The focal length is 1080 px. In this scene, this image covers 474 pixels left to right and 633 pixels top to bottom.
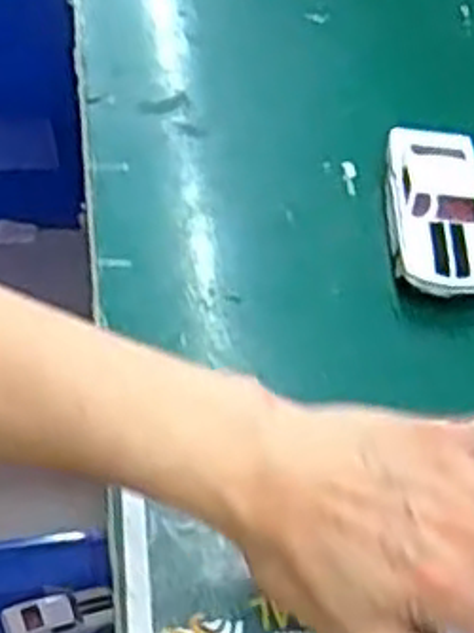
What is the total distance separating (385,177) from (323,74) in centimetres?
13.7

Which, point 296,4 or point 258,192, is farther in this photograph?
point 296,4

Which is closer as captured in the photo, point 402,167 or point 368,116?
point 402,167

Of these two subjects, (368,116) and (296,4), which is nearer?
(368,116)

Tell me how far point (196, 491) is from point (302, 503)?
0.040 metres

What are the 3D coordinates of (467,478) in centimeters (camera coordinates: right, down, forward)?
(8.9, 6.2, 40.6)

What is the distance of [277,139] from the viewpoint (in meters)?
0.706

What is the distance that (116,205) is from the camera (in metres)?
0.640

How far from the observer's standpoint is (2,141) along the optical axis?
76.21 inches

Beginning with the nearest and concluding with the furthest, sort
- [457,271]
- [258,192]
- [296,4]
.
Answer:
[457,271]
[258,192]
[296,4]

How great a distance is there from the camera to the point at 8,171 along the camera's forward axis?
191.5cm

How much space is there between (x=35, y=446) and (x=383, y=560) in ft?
0.440

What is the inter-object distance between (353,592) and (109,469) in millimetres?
103

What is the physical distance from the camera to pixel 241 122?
721mm

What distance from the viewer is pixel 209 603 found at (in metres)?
0.451

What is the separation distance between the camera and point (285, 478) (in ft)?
1.297

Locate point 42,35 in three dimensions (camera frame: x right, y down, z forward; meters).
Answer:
(-0.296, -0.426, 1.742)

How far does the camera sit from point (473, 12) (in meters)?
0.835

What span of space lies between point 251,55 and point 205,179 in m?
0.160

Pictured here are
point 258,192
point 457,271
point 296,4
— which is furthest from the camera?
point 296,4

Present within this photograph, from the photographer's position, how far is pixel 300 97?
74.4 cm

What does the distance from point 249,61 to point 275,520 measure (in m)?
0.457

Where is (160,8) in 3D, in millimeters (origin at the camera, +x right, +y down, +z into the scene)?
(-54, -218, 811)
